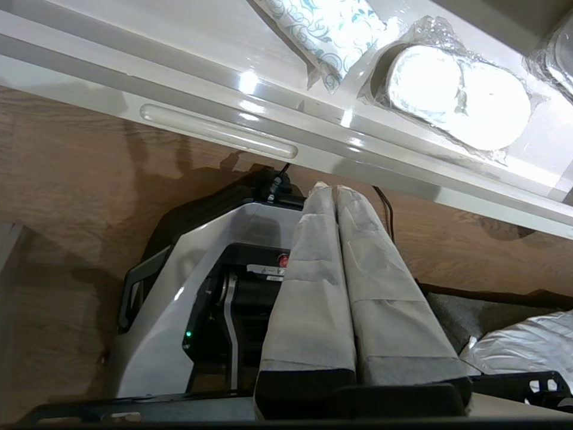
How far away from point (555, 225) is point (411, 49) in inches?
11.86

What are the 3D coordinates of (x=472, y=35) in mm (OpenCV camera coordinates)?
(275, -266, 568)

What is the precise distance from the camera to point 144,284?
78.2 centimetres

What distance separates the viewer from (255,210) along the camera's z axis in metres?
0.753

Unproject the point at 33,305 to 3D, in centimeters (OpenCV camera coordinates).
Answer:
(-61.7, 22.1, 95.9)

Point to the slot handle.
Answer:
[218,131]

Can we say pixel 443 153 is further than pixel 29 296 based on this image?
No

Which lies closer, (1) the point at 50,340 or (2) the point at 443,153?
(2) the point at 443,153

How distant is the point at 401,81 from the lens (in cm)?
51.8

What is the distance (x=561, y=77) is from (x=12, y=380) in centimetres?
139.9

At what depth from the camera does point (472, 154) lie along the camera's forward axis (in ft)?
2.166

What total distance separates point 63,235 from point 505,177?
0.950m

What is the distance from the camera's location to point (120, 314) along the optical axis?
0.808 m

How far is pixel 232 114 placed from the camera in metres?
0.296

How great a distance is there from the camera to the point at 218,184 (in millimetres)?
967

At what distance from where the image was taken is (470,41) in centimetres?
57.2

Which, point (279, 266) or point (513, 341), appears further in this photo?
point (513, 341)

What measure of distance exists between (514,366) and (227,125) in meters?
1.080
